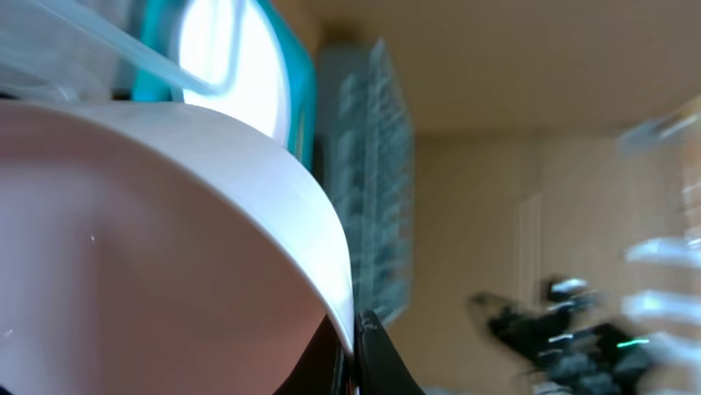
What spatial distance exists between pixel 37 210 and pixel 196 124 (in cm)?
6.5

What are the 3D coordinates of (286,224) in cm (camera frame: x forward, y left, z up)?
(7.6, 1.4, -0.5)

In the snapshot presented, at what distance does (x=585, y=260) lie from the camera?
101.3 cm

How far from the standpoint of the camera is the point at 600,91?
0.78 meters

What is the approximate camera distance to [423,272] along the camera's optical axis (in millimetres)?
1103

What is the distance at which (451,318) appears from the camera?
3.492 feet

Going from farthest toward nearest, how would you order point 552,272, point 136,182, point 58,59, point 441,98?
point 552,272 > point 441,98 > point 58,59 > point 136,182

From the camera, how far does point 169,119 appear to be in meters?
0.08

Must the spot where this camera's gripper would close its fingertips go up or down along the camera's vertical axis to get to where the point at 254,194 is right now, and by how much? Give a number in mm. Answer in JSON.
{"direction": "up", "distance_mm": 34}

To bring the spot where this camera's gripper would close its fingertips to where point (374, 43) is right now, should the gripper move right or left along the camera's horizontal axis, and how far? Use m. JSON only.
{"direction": "right", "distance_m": 0.042}

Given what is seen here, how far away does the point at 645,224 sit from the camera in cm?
99.0

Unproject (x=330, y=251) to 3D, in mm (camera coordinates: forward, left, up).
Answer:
(89, 5, -13)

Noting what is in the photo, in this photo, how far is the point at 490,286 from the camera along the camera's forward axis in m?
1.06

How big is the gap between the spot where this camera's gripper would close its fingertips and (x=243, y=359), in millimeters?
59

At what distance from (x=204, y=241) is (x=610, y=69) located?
83.4 cm

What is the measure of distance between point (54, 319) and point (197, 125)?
89 mm

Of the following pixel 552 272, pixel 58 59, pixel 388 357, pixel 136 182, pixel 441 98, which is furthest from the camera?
pixel 552 272

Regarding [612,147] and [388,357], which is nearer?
[388,357]

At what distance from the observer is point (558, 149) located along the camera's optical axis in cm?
106.7

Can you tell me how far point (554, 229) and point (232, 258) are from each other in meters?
1.12

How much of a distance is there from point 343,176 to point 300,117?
111mm

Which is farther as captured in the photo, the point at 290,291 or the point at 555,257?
the point at 555,257

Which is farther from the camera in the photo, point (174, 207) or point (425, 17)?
point (425, 17)

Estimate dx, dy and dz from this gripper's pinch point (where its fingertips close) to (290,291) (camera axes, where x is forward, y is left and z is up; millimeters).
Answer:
(29, 20, 1)

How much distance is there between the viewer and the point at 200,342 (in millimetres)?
135

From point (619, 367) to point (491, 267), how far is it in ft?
1.99

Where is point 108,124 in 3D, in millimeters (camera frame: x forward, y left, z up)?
(67, 46, 14)
